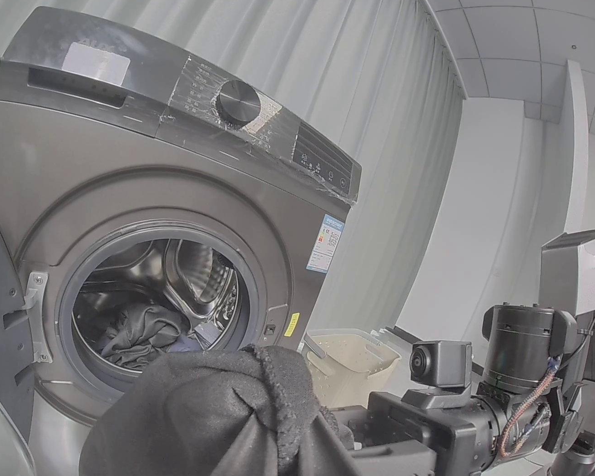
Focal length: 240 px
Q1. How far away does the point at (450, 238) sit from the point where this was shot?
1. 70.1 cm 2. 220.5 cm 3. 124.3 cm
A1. 2.

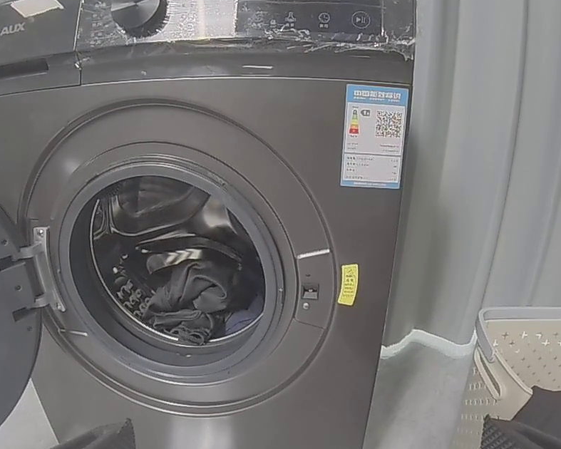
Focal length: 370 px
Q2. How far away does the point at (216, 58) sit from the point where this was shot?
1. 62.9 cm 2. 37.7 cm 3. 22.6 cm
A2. 2.

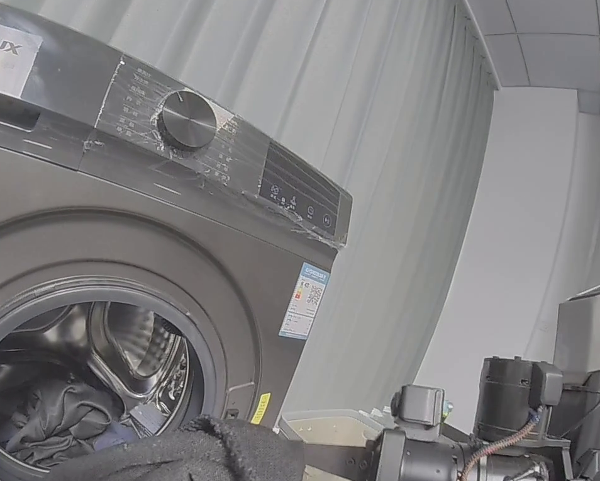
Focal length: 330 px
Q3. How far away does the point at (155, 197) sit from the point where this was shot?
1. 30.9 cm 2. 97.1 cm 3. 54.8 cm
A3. 1.

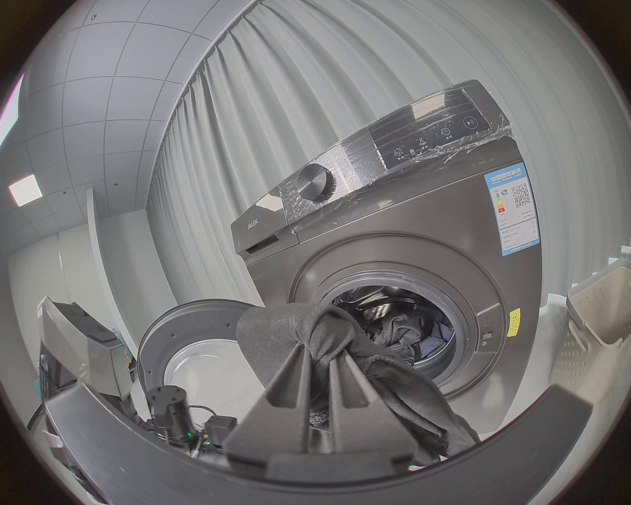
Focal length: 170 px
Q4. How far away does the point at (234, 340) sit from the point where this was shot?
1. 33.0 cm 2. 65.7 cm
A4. 1.

